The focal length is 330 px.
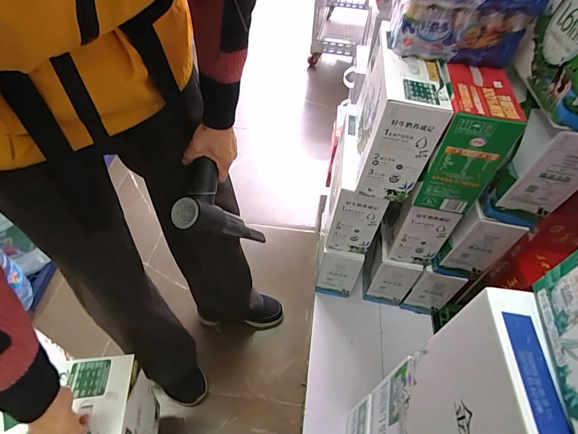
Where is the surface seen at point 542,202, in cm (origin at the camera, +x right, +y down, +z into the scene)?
(44.7, -2.5, 58.6)

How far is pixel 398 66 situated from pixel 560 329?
1.585 ft

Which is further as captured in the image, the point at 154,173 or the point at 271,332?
the point at 271,332

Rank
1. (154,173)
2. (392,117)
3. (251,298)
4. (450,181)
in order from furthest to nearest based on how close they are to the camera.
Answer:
1. (251,298)
2. (154,173)
3. (450,181)
4. (392,117)

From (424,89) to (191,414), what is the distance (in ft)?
3.012

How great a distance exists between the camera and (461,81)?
0.566 metres

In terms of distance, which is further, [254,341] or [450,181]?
[254,341]

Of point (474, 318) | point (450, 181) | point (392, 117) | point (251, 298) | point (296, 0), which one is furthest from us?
point (296, 0)

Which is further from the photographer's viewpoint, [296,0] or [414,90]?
[296,0]

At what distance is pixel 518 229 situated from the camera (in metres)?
0.646

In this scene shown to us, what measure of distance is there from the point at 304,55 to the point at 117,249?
67.24 inches

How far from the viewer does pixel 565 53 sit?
479mm

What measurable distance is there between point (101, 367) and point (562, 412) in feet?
2.074

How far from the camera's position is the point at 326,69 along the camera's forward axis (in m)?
2.681

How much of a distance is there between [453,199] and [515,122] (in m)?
0.170

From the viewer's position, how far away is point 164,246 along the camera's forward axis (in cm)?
114.1

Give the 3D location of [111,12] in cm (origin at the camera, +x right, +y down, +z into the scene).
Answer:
(-14.0, -16.2, 26.3)

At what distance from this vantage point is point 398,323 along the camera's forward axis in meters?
1.026

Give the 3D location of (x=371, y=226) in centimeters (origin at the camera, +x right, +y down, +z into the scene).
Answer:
(18.7, 2.1, 75.2)

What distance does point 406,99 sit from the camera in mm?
521

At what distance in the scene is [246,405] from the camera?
0.890 meters

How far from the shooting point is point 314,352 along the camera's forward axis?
0.875m

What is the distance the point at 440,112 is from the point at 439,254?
1.258 ft
